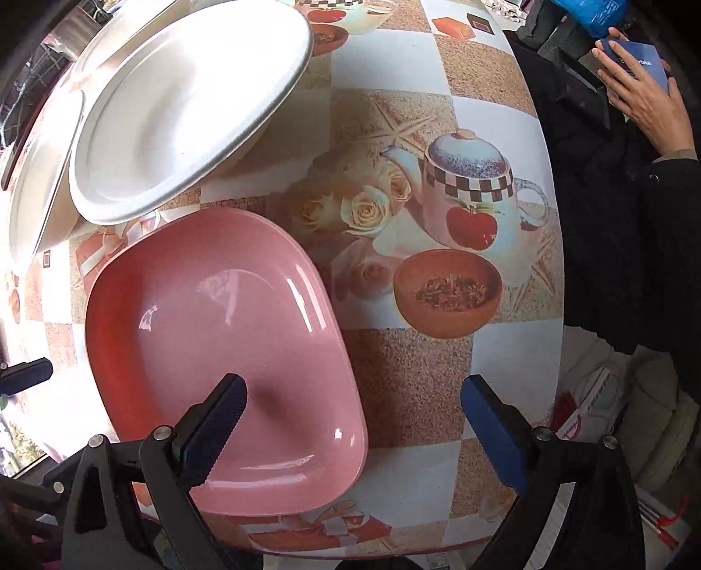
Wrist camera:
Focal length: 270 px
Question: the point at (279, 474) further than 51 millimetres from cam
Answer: yes

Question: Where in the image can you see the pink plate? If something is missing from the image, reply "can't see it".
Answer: (228, 364)

